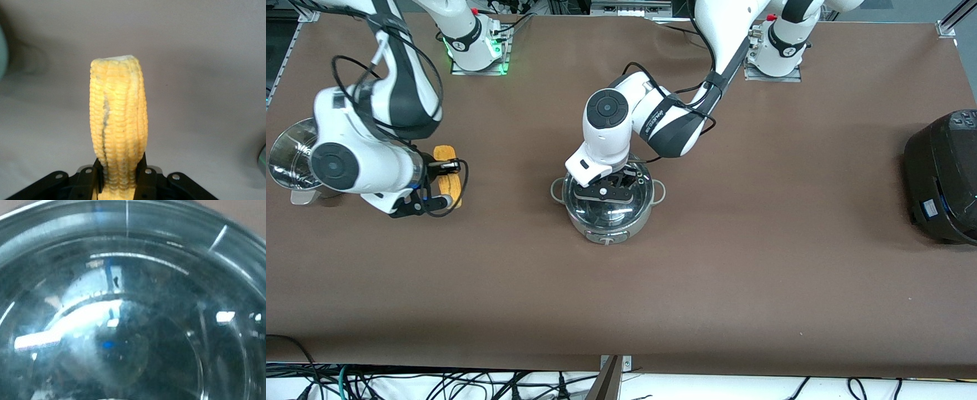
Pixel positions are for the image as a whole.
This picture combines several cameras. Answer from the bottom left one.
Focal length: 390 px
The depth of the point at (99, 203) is 0.178 metres.
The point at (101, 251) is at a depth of 0.192 metres.
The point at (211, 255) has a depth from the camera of 0.189 metres.
